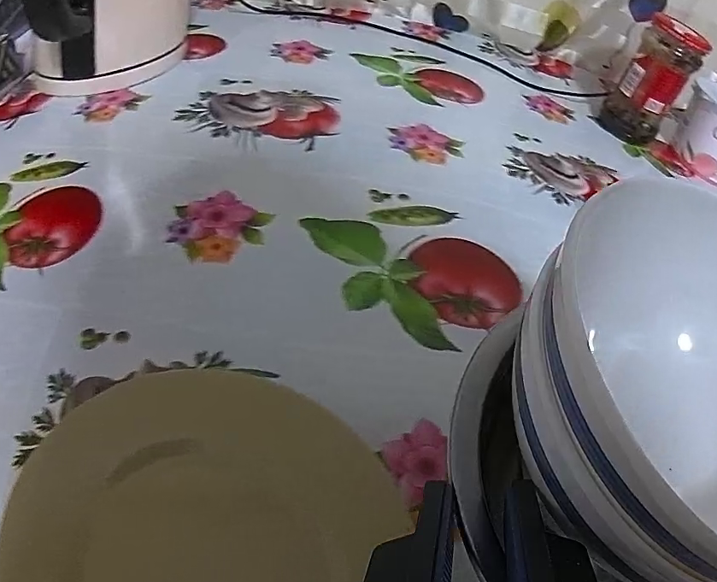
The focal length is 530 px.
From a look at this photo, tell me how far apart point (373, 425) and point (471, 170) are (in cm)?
21.4

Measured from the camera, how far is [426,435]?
0.731ft

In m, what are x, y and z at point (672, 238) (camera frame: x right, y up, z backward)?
(0.085, 0.017, -0.126)

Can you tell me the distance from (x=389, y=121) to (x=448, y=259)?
0.485ft

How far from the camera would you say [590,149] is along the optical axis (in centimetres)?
43.6

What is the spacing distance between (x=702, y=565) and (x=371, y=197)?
280mm

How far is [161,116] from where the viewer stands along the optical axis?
0.352 meters

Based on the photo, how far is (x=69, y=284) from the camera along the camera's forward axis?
247mm

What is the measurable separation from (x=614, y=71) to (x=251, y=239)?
1.640ft

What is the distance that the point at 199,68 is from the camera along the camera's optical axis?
41.0cm

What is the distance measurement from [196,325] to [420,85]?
31.3cm

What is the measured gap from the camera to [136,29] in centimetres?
35.2

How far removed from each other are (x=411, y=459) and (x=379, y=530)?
5.3 centimetres

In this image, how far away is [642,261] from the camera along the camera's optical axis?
0.126 meters

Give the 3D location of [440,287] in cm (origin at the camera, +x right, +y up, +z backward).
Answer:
(4.4, 0.2, -28.3)

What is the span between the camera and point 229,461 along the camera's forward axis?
179mm

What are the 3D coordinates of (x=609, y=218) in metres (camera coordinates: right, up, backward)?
(0.060, 0.019, -0.117)

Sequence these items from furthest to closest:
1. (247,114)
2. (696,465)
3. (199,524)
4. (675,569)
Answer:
(247,114)
(199,524)
(696,465)
(675,569)

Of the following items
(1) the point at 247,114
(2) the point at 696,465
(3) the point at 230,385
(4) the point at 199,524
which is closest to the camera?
(2) the point at 696,465

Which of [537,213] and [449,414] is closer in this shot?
[449,414]

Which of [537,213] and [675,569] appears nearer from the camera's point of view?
[675,569]

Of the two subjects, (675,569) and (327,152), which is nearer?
(675,569)

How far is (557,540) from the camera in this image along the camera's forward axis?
0.083 m
